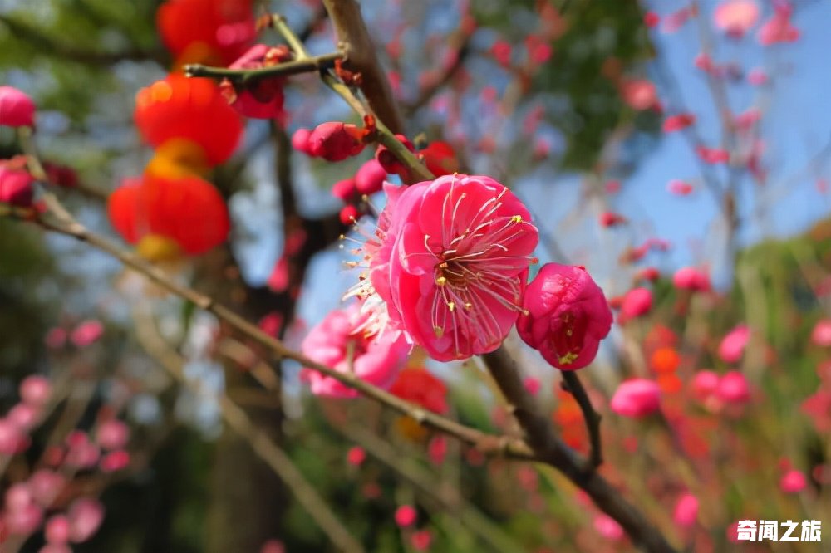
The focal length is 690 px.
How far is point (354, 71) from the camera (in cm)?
10.0
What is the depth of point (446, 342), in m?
0.09
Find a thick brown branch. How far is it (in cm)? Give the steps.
Position in the image: (568, 457)
Endpoints: (484, 356), (656, 552)
Span in the image = √((656 − 484)² + (552 − 356)²) = 261 px
Actual span ≈ 4.4 cm
Depth = focal length × actual span ÷ span in the image = 690 × 4.4 ÷ 261 = 11.6 cm
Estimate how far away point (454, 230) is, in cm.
9.8
